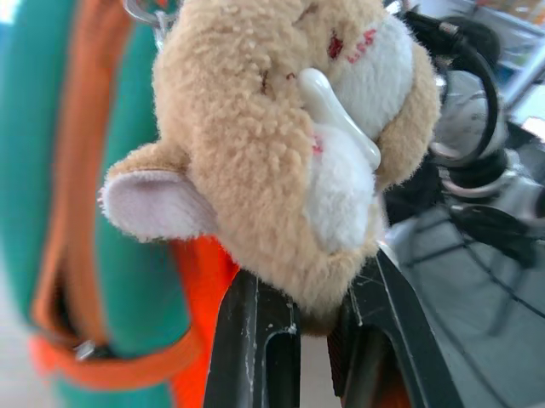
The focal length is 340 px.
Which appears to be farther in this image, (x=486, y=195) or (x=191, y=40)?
(x=486, y=195)

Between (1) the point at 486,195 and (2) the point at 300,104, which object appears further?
(1) the point at 486,195

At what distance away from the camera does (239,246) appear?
0.212 feet

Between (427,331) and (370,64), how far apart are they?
5.5 cm

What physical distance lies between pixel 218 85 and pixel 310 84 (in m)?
0.018

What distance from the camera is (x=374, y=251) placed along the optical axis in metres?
0.068

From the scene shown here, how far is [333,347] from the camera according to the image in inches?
2.59

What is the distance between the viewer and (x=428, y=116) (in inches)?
3.20

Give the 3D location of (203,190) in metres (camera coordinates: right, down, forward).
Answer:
(-0.013, -0.003, 0.065)

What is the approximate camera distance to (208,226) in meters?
0.067

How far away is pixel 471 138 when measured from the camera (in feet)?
0.814

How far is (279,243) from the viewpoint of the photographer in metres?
0.061

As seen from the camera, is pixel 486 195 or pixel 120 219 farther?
pixel 486 195

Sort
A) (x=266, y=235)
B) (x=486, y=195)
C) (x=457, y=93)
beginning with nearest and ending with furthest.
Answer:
(x=266, y=235), (x=457, y=93), (x=486, y=195)

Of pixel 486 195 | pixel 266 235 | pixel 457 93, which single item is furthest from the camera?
pixel 486 195

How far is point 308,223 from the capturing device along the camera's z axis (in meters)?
0.061

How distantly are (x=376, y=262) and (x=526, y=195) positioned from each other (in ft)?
1.015

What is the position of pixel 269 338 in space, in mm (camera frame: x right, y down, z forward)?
(-1, 23, 58)

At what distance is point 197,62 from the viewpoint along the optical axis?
0.204 feet

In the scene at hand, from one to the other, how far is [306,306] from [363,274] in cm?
1.3

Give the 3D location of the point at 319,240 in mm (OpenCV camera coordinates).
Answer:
(9, 6, 62)
